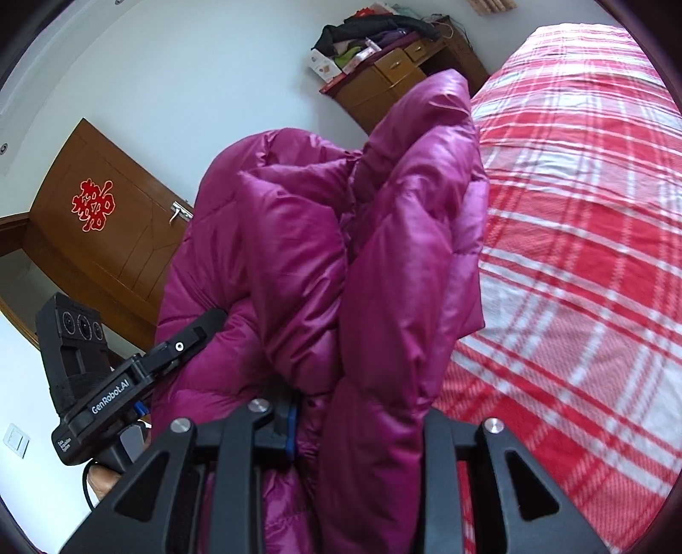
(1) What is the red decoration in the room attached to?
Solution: The red decoration is on the brown wooden door.
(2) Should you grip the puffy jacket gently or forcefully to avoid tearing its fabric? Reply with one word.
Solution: Gently
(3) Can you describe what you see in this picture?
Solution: A purple puffy jacket is held up in front of a bed with a red and white plaid cover, with black gripper jaws in the foreground and a brown door and a cluttered wooden desk in the background.
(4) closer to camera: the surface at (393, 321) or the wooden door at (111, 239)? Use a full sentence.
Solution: For the surface at (393, 321) versus the wooden door at (111, 239), closer to the camera is the surface at (393, 321).
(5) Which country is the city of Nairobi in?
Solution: Kenya
